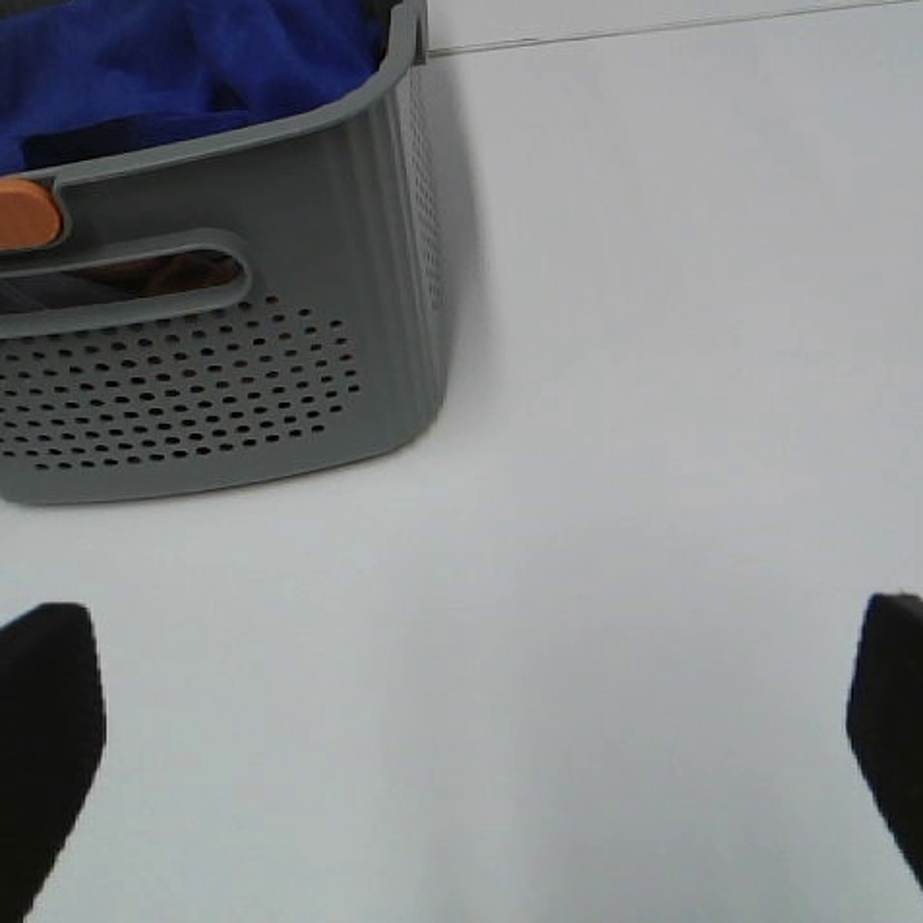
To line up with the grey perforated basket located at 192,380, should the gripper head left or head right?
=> left
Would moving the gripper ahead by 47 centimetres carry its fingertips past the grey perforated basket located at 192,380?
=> yes
